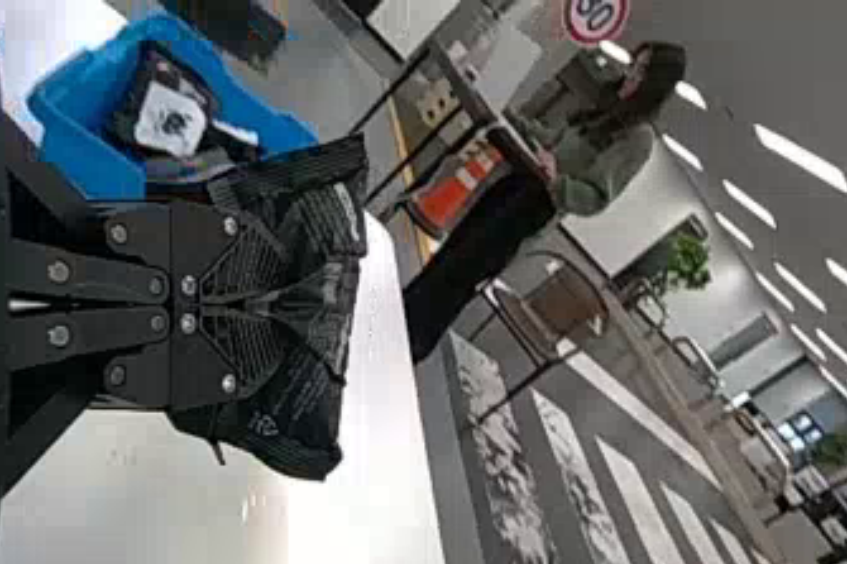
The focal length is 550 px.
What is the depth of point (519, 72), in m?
1.75
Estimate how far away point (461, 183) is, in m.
3.41
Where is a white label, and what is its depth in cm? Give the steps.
Pixel: (170, 125)
Edge pixels: (160, 148), (181, 97)
Size in the image = sqrt((181 - 160)**2 + (148 - 97)**2) = 55 px
Actual size ~ 5.0 cm
Depth = focal length * actual size / size in the image = 550 * 5.0 / 55 = 50.0 cm
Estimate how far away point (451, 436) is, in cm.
219.4
